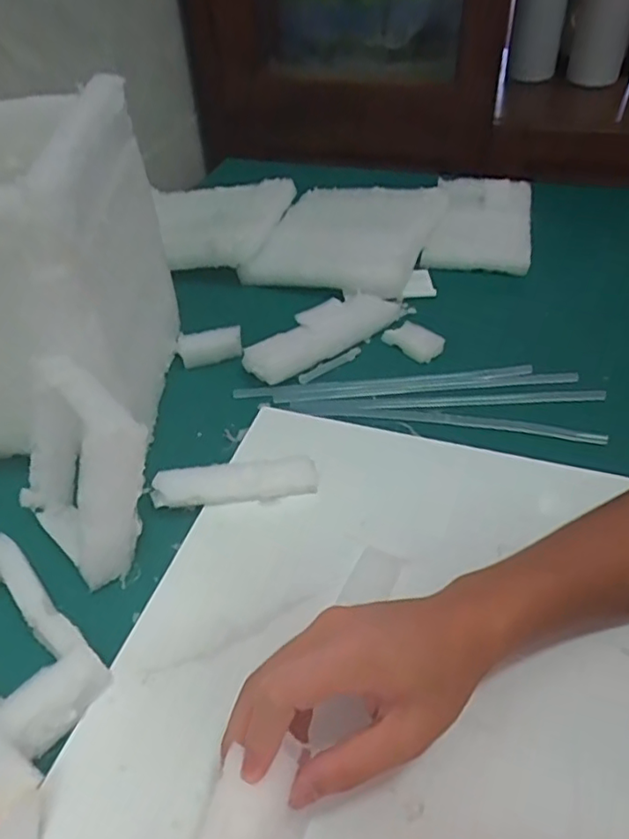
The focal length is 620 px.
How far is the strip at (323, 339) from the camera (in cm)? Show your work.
Opposite edges: (252, 373), (400, 302)
Physical span: about 15.7 cm
Apparent span = sqrt((400 - 252)^2 + (373 - 302)^2) = 164 px
Depth = focal length * physical span / apparent span = 620 * 15.7 / 164 = 59.4 cm
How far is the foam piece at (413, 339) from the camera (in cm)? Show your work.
Opposite edges: (387, 329), (438, 356)
Physical span: about 5.4 cm
Apparent span = sqrt((438 - 387)^2 + (356 - 329)^2) = 58 px
Depth = focal length * physical span / apparent span = 620 * 5.4 / 58 = 57.7 cm
